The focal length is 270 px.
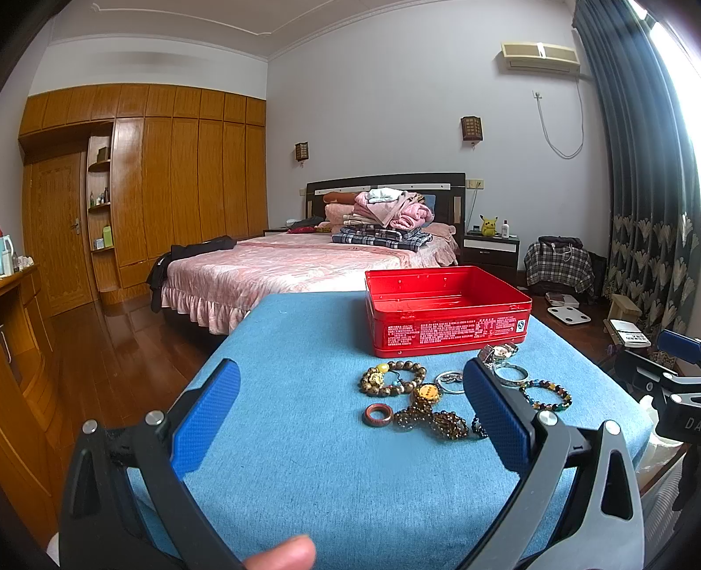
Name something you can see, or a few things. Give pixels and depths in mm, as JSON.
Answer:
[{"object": "blue-clothed table", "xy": [307, 438], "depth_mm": 222}]

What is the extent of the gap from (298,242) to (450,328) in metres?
1.740

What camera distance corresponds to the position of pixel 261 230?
3841 millimetres

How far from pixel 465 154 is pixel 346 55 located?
2.032 m

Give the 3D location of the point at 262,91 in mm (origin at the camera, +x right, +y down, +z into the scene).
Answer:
(-1367, -3013, 3260)

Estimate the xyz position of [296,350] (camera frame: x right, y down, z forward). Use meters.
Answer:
(-0.080, 0.097, 0.387)

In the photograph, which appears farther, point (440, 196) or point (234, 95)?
point (234, 95)

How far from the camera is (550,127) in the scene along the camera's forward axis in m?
1.657

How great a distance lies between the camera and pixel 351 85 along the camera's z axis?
103.78 inches

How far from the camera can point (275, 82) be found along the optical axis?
3204 mm

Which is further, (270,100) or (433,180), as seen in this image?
(270,100)

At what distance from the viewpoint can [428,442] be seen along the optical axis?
209 mm

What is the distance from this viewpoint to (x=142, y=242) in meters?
2.340

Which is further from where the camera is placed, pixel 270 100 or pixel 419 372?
pixel 270 100

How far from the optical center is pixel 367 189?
2.885 metres

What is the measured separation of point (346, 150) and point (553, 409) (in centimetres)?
322.3

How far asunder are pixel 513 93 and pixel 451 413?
287.3 centimetres

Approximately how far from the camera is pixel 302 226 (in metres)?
2.853
